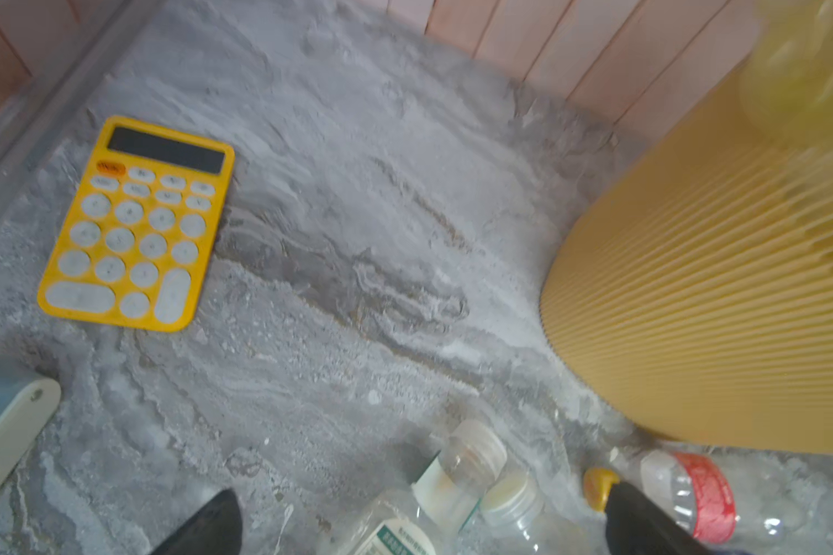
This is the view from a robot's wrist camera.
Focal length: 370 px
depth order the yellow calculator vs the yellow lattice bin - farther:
yellow calculator
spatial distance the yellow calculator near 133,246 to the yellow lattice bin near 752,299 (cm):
36.7
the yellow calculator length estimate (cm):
14.0
